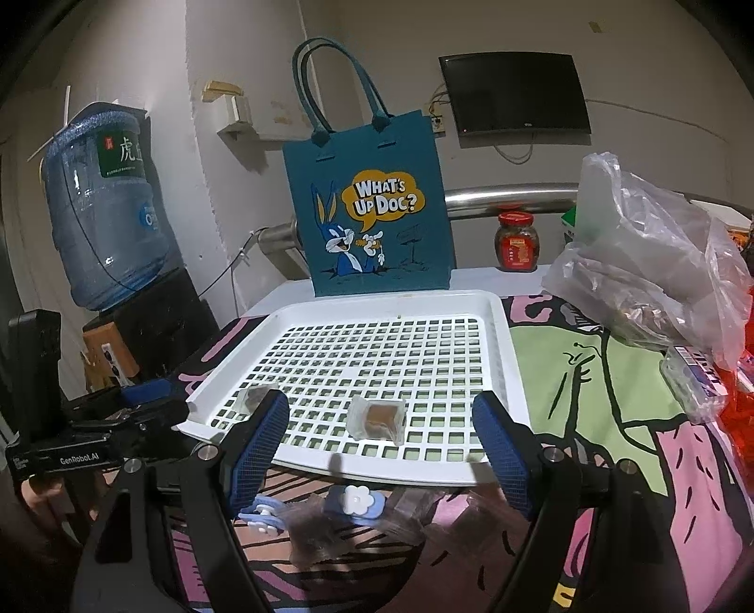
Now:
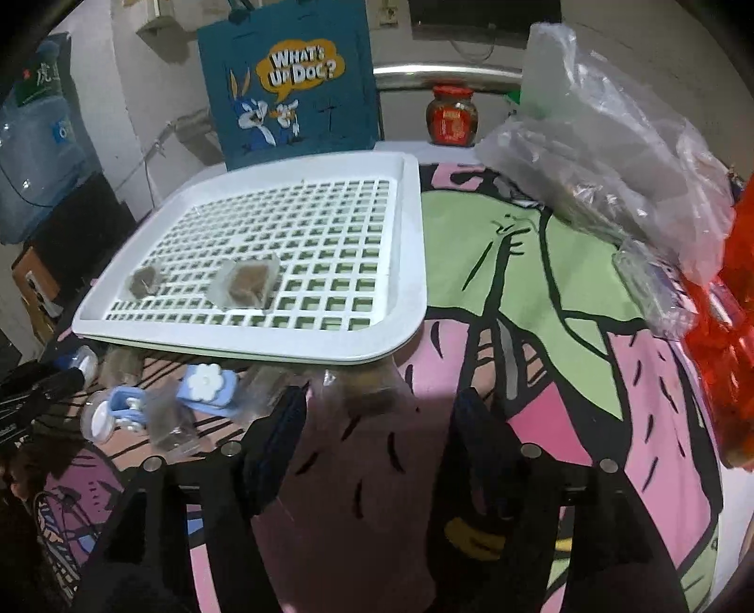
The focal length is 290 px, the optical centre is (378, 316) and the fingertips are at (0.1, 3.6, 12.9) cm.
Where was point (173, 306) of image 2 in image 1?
[297, 428]
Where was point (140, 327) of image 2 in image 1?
[281, 449]
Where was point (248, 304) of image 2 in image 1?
[381, 436]
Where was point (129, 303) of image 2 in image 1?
[240, 414]
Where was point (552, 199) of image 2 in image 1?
[609, 321]
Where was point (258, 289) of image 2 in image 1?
[390, 424]
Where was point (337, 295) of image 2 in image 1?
[456, 430]
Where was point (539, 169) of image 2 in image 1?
[599, 297]
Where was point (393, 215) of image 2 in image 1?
[487, 356]
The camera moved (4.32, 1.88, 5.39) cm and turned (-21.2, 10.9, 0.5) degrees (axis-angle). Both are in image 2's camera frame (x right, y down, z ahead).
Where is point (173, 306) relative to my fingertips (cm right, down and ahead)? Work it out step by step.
Same point in image 1: (297, 428)
Lens distortion: too large to triangulate
Depth ≈ 18.5 cm
Right of the camera ≈ -16.1 cm
Down from the camera ≈ -0.8 cm
From the fingertips = (right, down, depth) − fingertips = (-16.1, -0.8, 18.5) − (0.1, 3.6, 12.9) = (-16.2, -4.4, 5.6) cm
If I closed now, would that point be between the fingertips? no
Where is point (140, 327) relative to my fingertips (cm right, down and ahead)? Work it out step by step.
Same point in image 1: (281, 449)
Lens distortion: too large to triangulate
Depth ≈ 13.7 cm
Right of the camera ≈ -15.0 cm
Down from the camera ≈ 0.7 cm
From the fingertips = (right, down, depth) − fingertips = (-15.0, 0.7, 13.7) − (0.1, 3.6, 12.9) = (-15.1, -2.9, 0.8) cm
If I closed now, would that point be between the fingertips? no
